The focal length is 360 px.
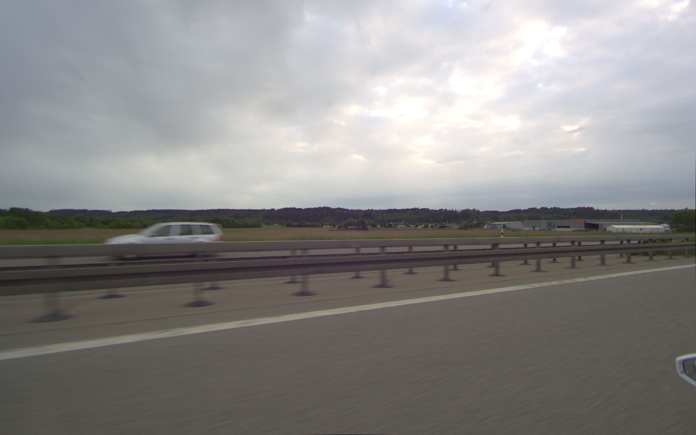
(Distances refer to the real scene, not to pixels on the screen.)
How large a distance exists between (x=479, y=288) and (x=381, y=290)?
6.94 feet

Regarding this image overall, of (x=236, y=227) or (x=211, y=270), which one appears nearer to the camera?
(x=211, y=270)

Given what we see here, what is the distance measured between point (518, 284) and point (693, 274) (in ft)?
21.3

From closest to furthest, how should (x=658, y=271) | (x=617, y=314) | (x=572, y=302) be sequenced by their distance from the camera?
(x=617, y=314), (x=572, y=302), (x=658, y=271)

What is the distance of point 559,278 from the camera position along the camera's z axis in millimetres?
8949

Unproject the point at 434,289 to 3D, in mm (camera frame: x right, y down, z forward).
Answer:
(1756, 1398, 7440)

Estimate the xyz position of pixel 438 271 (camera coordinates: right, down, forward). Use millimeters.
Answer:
(2775, 1556, 11218)

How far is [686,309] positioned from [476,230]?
2860cm

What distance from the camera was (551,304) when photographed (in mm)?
6275

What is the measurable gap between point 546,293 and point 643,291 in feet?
7.34

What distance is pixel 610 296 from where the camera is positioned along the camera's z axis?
7114 mm

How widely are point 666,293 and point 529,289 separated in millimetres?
2861

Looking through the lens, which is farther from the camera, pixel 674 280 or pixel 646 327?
pixel 674 280

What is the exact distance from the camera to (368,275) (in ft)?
34.1

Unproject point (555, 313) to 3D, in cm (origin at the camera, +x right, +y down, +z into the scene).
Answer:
(327, 143, 570)

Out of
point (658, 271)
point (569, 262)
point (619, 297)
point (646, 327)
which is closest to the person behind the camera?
point (646, 327)

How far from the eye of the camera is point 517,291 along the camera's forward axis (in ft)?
24.3

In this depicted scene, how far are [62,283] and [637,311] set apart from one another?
892 centimetres

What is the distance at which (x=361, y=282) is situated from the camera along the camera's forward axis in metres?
8.74

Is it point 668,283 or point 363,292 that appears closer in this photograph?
point 363,292

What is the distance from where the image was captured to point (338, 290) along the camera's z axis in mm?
7408

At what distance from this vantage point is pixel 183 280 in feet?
19.1

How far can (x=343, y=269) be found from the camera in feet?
23.8
